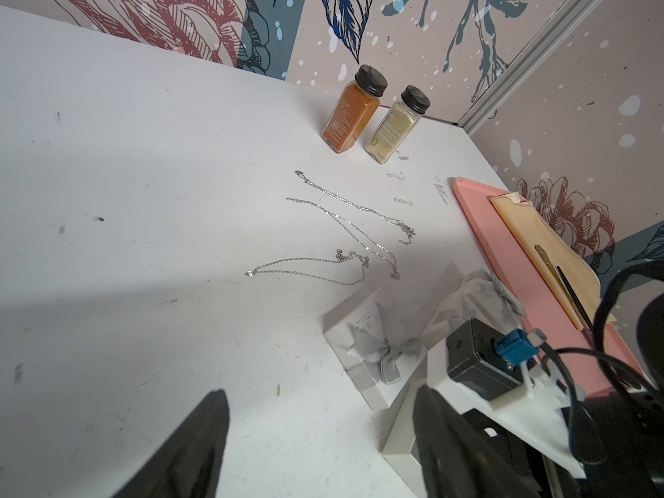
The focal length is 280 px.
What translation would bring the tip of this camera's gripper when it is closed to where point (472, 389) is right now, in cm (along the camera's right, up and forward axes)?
(8.6, -2.8, 7.3)

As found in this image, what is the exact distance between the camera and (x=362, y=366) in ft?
0.791

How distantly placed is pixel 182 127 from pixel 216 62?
7.35 inches

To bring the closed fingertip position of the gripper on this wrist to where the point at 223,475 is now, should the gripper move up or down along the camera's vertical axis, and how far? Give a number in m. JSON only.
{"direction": "down", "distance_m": 0.088}

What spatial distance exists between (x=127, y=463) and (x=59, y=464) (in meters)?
0.032

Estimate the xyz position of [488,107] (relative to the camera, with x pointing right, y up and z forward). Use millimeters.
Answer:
(420, 358, 767)

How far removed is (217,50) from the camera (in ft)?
1.356

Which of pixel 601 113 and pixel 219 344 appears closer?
pixel 219 344

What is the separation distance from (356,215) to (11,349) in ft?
1.070

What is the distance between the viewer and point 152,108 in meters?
0.298

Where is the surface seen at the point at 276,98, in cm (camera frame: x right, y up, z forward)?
(-8.6, 21.6, 42.2)

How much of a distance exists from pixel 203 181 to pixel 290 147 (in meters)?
0.137

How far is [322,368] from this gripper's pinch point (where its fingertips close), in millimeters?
159

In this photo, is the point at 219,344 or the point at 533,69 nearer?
the point at 219,344

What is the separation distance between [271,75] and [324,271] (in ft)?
1.200

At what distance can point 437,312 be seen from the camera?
13.31 inches

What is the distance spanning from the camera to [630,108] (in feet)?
1.859

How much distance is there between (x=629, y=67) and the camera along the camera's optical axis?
1.844 ft

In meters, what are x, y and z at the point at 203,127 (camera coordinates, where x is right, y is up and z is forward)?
(-0.152, 0.135, 0.323)

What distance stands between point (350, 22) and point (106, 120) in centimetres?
40.6

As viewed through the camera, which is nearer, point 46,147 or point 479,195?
point 46,147

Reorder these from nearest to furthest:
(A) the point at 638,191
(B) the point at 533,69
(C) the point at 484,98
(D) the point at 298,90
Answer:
(D) the point at 298,90 → (A) the point at 638,191 → (B) the point at 533,69 → (C) the point at 484,98

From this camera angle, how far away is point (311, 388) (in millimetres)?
235

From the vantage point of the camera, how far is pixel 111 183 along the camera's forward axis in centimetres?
23.7

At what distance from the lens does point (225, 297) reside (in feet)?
0.776

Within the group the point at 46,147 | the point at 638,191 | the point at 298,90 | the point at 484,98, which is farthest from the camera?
the point at 484,98

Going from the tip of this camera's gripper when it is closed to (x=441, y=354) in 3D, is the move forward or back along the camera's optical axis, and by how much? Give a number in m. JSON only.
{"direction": "forward", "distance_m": 0.090}
